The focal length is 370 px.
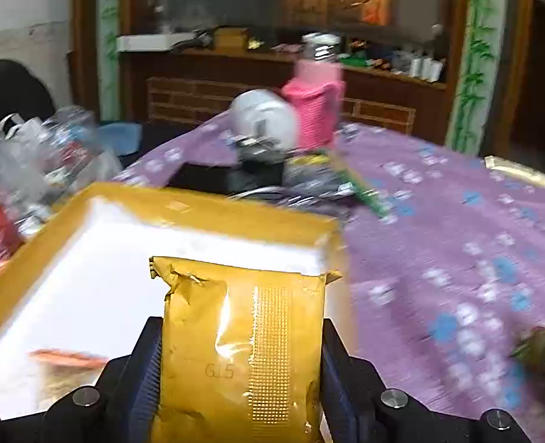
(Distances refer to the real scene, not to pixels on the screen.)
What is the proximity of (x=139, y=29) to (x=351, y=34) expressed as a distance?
840mm

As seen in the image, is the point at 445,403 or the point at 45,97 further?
the point at 45,97

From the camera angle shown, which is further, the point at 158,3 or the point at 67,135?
the point at 158,3

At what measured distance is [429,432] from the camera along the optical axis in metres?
0.07

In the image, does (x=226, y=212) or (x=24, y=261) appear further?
(x=226, y=212)

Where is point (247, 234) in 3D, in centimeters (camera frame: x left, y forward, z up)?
(2.2, 32.9, -1.2)

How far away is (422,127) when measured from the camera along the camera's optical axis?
1.20 meters

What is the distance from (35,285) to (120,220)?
109mm

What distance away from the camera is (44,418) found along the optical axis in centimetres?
6.1

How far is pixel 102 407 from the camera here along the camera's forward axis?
0.07 metres

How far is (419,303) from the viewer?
0.889 feet

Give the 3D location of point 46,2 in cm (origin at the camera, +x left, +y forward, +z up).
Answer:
(100.6, 123.0, 103.1)

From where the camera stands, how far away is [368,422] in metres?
0.07

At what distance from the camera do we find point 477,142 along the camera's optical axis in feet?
4.34

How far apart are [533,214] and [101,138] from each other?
3.924 ft

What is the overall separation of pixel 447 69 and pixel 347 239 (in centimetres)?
105.4

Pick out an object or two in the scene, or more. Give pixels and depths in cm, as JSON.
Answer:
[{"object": "gold foil snack packet", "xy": [240, 374], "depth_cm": 9.3}]

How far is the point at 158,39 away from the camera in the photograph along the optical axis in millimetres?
1156
